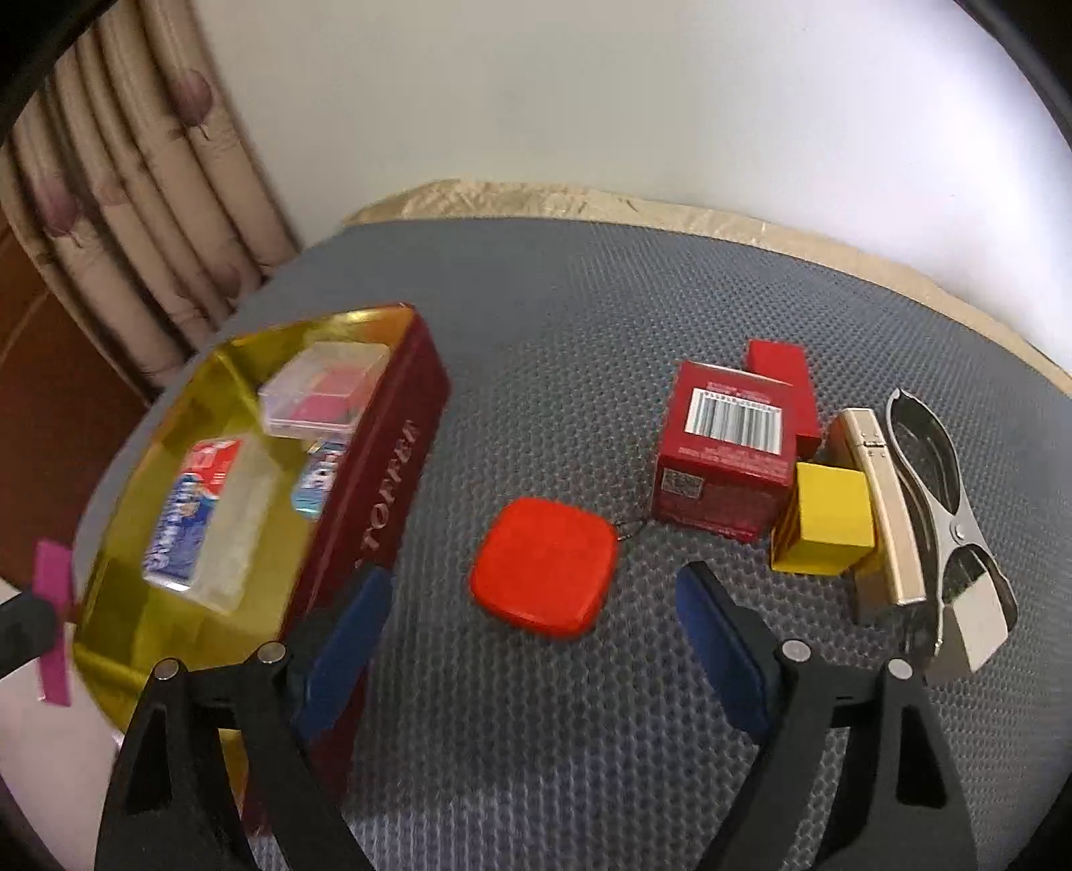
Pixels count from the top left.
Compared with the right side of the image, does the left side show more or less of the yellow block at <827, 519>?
Less

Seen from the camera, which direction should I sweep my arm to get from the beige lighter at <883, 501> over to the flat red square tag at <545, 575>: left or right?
Left

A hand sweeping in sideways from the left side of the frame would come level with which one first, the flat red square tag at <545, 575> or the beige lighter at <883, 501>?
The flat red square tag

